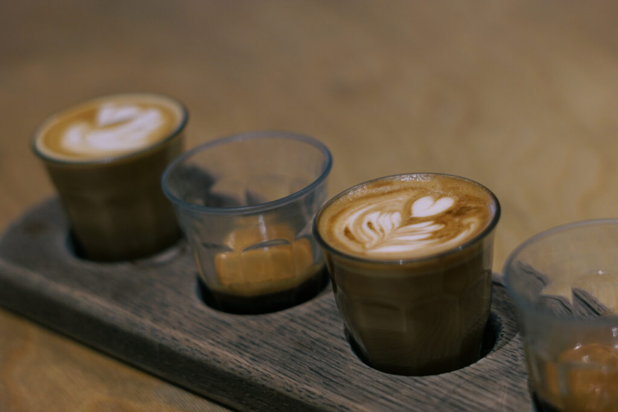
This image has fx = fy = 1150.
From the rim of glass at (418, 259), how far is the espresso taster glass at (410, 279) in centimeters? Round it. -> 1 cm
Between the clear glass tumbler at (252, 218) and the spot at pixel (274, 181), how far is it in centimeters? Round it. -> 7 cm
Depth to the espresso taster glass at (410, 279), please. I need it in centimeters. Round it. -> 40 cm
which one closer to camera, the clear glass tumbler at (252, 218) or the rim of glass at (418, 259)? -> The rim of glass
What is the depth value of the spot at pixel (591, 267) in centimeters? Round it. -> 42 cm
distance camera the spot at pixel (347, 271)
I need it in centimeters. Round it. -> 41 cm
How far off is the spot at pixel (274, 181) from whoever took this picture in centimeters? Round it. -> 53 cm
